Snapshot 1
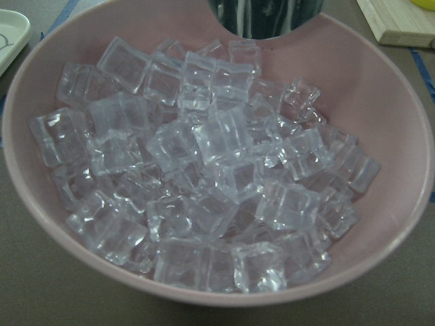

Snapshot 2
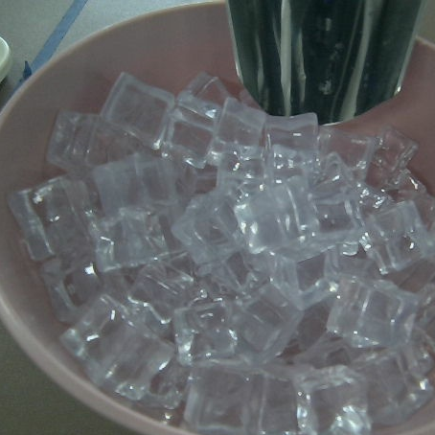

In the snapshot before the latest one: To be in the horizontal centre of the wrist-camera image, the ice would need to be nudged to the right.
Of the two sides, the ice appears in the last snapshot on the left.
